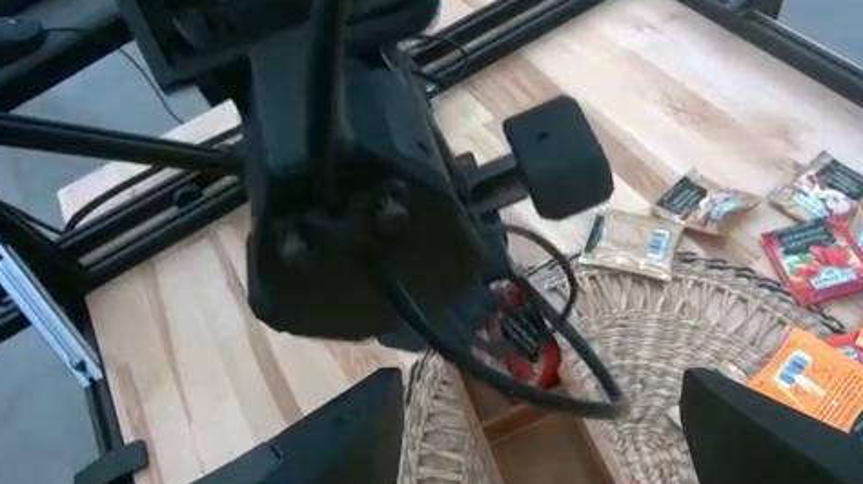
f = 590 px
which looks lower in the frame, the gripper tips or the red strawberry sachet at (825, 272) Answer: The gripper tips.
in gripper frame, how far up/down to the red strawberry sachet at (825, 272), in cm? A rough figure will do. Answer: Down 10 cm.
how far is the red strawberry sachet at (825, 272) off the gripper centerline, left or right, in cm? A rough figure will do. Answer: Right 26 cm.
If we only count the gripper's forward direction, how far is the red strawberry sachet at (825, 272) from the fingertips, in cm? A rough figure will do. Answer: About 34 cm.
